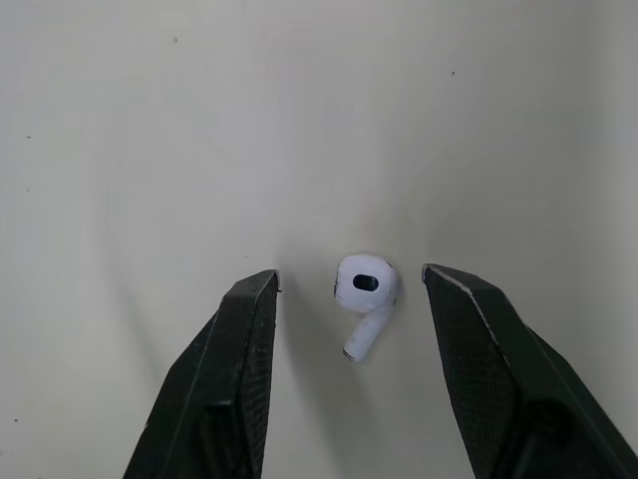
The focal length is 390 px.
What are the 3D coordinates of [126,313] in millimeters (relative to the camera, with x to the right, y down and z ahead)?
(-57, 22, 114)

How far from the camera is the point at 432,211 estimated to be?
0.10m

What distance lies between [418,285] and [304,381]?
43 millimetres

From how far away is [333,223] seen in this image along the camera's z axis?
0.342ft

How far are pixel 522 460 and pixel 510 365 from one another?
0.02 meters

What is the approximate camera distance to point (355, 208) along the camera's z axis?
0.338ft

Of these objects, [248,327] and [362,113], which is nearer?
[248,327]

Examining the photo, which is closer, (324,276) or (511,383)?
(511,383)

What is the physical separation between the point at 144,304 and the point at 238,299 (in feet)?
0.17

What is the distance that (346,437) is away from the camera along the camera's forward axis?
0.11 m

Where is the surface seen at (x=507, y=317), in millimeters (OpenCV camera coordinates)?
(34, 14, 69)

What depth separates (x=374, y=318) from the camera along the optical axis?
4.03 inches

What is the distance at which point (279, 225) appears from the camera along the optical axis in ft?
0.35

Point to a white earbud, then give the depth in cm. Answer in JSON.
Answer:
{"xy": [364, 291], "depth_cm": 9.8}

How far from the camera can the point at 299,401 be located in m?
0.11

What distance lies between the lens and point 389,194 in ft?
0.33

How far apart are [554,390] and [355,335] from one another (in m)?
0.05

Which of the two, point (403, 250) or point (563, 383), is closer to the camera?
point (563, 383)
